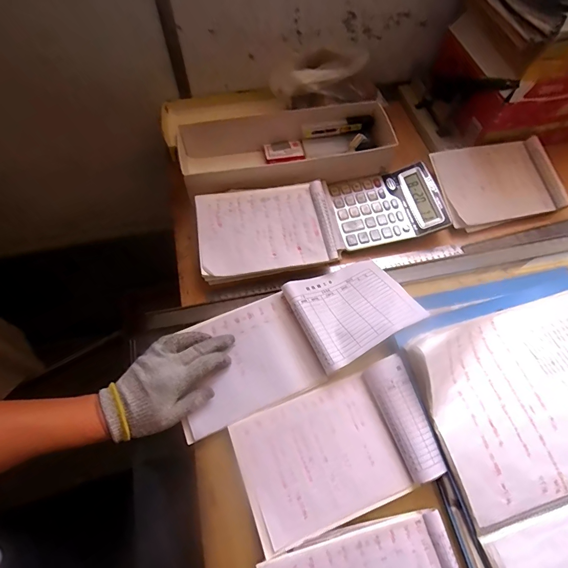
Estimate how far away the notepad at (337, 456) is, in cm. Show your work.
Opposite edges: (247, 495), (426, 416)
True size ≈ 22.6 cm
Size in the image = √((426 − 247)² + (495 − 416)²) = 196 px
Focal length ≈ 370 px
Depth = focal length × true size ÷ size in the image = 370 × 22.6 ÷ 196 = 42.7 cm
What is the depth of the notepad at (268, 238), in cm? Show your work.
Opposite edges: (198, 247), (338, 229)
True size ≈ 21.4 cm
Size in the image = √((338 − 198)² + (247 − 229)²) = 141 px
Depth = focal length × true size ÷ size in the image = 370 × 21.4 ÷ 141 = 56.2 cm
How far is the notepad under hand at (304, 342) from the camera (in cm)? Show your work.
Opposite edges: (183, 424), (426, 311)
True size ≈ 35.7 cm
Size in the image = √((426 − 183)² + (424 − 311)²) = 268 px
Depth = focal length × true size ÷ size in the image = 370 × 35.7 ÷ 268 = 49.3 cm
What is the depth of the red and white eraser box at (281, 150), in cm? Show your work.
Opposite edges: (263, 154), (303, 149)
True size ≈ 7.0 cm
Size in the image = √((303 − 263)² + (154 − 149)²) = 40 px
Depth = focal length × true size ÷ size in the image = 370 × 7.0 ÷ 40 = 64.8 cm
